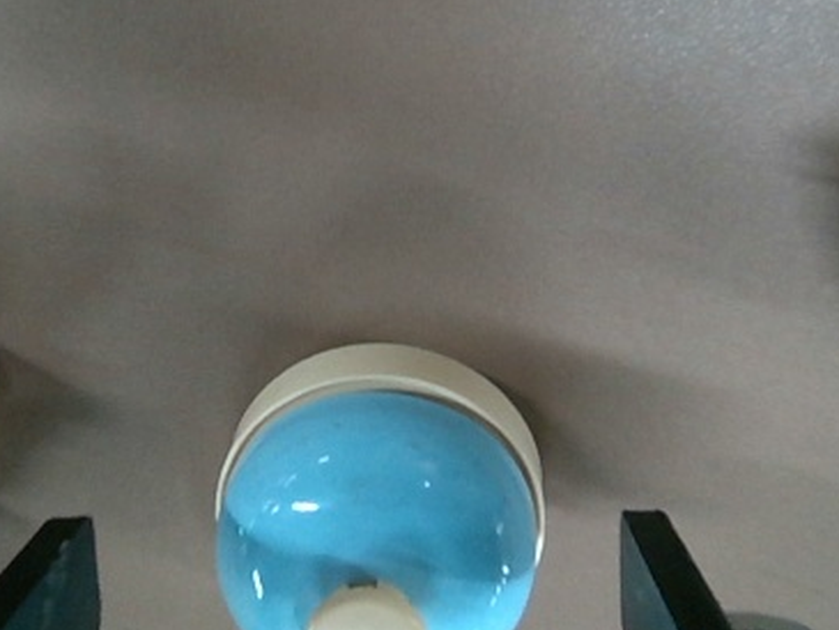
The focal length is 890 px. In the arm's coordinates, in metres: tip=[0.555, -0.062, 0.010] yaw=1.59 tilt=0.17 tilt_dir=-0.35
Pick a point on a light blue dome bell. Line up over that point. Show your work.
Light blue dome bell: at (378, 490)
Where the gripper would land: (358, 529)
Offset right in the image ≈ 0.005 m
Offset up in the image ≈ 0.017 m
Image right, in the arm's axes = (cos(yaw), sin(yaw)) = (cos(1.59), sin(1.59)) = (-0.019, 1.000)
Image up, in the arm's axes = (-sin(yaw), cos(yaw)) = (-1.000, -0.019)
Move = offset right * image right + offset up * image up = 0.005 * (-0.019, 1.000) + 0.017 * (-1.000, -0.019) = (-0.017, 0.005) m
New position = tip + move = (0.555, -0.062) + (-0.017, 0.005) = (0.538, -0.057) m
Distance to move = sqrt((-0.017)^2 + 0.005^2) = 0.018 m
Lined up before the move (within 0.02 m)? 0.018 < 0.02, so yes
